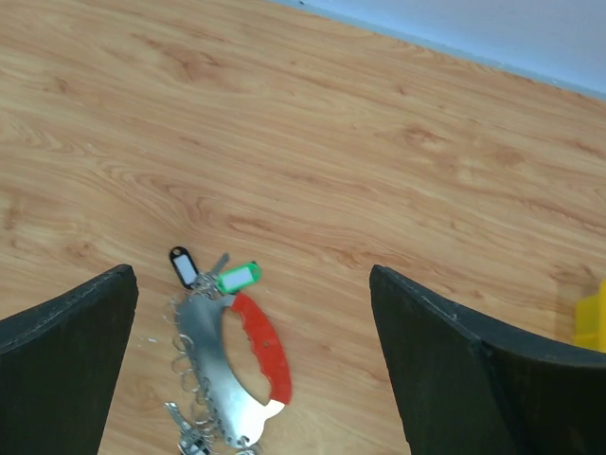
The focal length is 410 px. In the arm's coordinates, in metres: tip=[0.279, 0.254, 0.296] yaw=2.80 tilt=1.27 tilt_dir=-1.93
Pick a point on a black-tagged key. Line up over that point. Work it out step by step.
Black-tagged key: at (183, 266)
Spot straight below the gripper: (234, 350)
Error right in the image ≈ -0.055 m
Error up in the image ≈ 0.084 m
Image right, in the arm's axes = (cos(yaw), sin(yaw)) = (cos(2.80), sin(2.80)) = (-0.942, 0.335)
Image up, in the arm's axes = (-sin(yaw), cos(yaw)) = (-0.335, -0.942)
Move = error right × image right + error up × image up = -0.055 × (-0.942, 0.335) + 0.084 × (-0.335, -0.942) = (0.024, -0.098) m
Target = tip + move = (0.279, 0.254) + (0.024, -0.098) = (0.303, 0.156) m
Length of the move = √(0.024² + (-0.098)²) = 0.101 m
Lined up before moving (within 0.02 m)? 0.101 ≥ 0.02, so no
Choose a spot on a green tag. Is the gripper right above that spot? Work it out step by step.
Green tag: at (238, 278)
Spot straight below the gripper: (234, 350)
Error right in the image ≈ 0.002 m
Error up in the image ≈ 0.074 m
Image right, in the arm's axes = (cos(yaw), sin(yaw)) = (cos(2.80), sin(2.80)) = (-0.942, 0.335)
Image up, in the arm's axes = (-sin(yaw), cos(yaw)) = (-0.335, -0.942)
Move = error right × image right + error up × image up = 0.002 × (-0.942, 0.335) + 0.074 × (-0.335, -0.942) = (-0.027, -0.069) m
Target = tip + move = (0.279, 0.254) + (-0.027, -0.069) = (0.252, 0.185) m
Length of the move = √((-0.027)² + (-0.069)²) = 0.074 m
Lined up (within 0.02 m)? 0.074 ≥ 0.02, so no
